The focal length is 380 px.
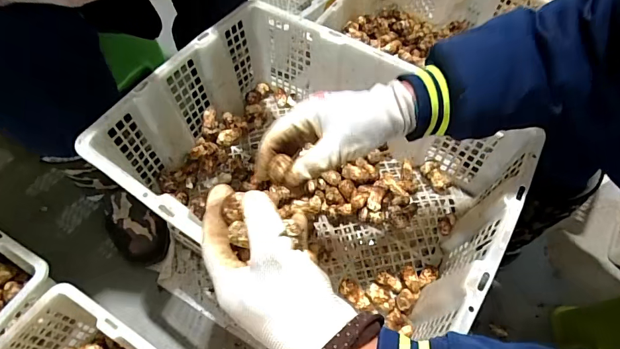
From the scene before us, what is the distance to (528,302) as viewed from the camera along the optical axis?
2.537 ft

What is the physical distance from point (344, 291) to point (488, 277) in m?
0.191

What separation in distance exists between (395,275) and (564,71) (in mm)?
326

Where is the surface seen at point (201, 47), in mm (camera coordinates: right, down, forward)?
(-157, -185, 565)

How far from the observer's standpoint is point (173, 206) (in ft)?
1.401

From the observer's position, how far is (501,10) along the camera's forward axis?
0.864m

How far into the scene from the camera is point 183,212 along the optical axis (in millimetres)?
424

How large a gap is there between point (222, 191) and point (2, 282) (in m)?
0.633

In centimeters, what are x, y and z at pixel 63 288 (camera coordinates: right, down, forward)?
(-37.7, 17.5, 59.1)

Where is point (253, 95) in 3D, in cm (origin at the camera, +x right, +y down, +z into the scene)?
(-10.3, -14.5, 70.4)

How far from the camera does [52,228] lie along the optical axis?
33.58 inches

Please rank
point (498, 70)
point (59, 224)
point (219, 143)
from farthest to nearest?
point (59, 224), point (219, 143), point (498, 70)

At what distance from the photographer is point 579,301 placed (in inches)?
30.40

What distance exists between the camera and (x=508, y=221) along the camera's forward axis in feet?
1.380

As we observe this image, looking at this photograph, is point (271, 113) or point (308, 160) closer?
point (308, 160)

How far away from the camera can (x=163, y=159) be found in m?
0.599

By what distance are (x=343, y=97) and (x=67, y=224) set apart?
75.7 centimetres

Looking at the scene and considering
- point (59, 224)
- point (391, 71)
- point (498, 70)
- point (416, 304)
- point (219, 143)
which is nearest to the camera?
point (498, 70)

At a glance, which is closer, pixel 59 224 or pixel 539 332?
pixel 539 332

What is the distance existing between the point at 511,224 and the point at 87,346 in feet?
2.296

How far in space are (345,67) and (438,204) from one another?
263 mm

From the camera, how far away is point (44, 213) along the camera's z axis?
2.837ft

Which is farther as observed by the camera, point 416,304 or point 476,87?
point 416,304
